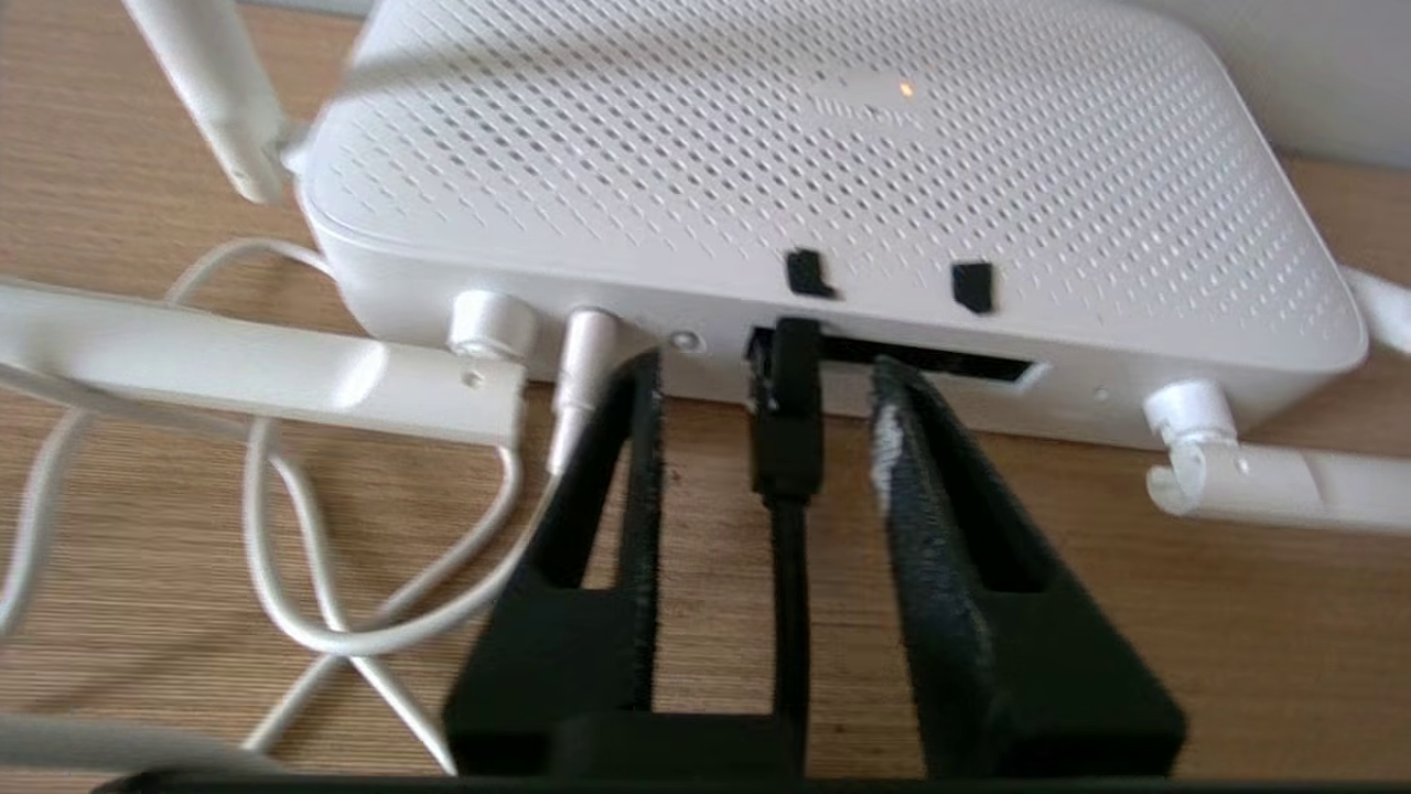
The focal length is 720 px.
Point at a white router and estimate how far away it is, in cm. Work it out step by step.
Position in the image: (570, 156)
Endpoints: (152, 47), (1357, 303)
Size in the image = sqrt((1357 - 152)**2 + (303 - 47)**2) = 1232 px
Real size ~ 22.3 cm
Distance from the camera = focal length * real size / size in the image = 720 * 22.3 / 1232 = 13.0 cm
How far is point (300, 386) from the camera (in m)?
0.11
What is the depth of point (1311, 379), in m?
0.13
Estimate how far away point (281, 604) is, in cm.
9.7
